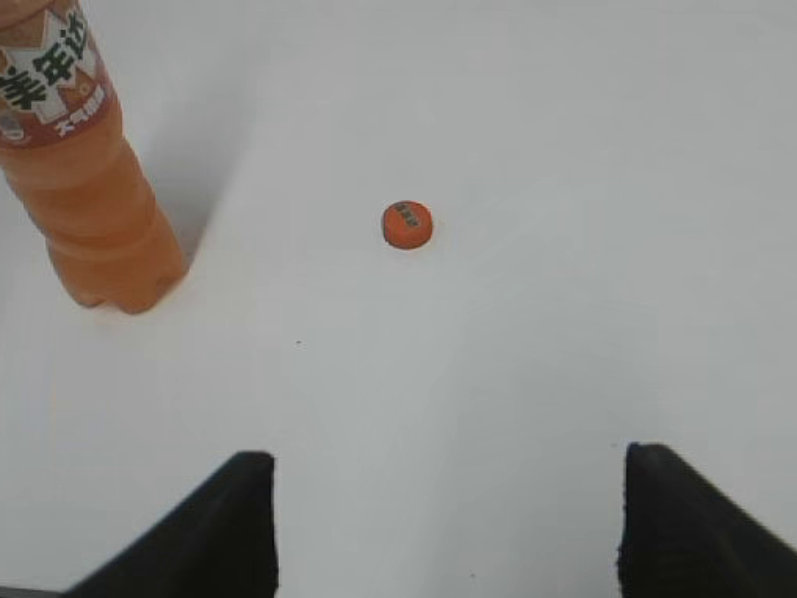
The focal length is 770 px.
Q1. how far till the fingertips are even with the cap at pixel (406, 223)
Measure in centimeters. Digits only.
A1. 33.5

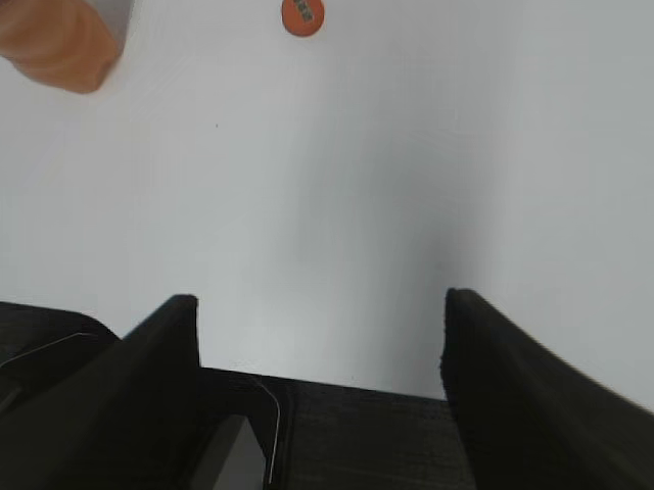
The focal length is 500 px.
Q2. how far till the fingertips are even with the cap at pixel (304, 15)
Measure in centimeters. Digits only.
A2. 28.0

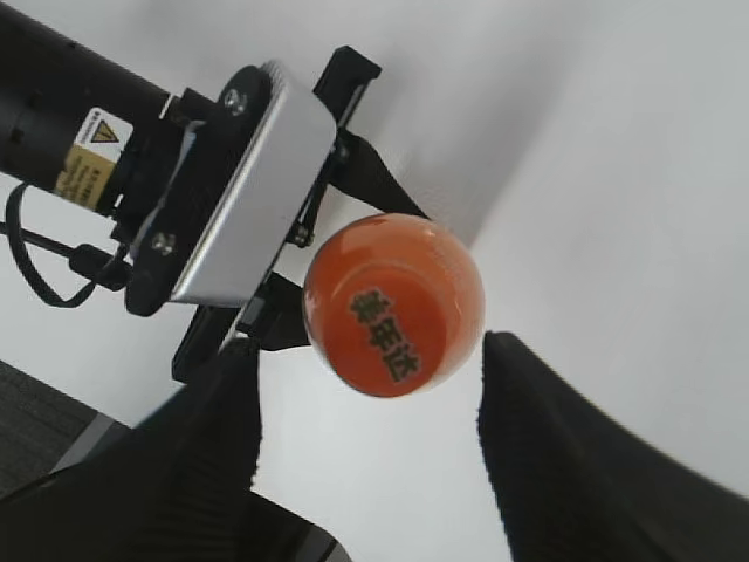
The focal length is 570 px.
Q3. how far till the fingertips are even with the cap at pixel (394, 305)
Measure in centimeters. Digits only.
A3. 0.9

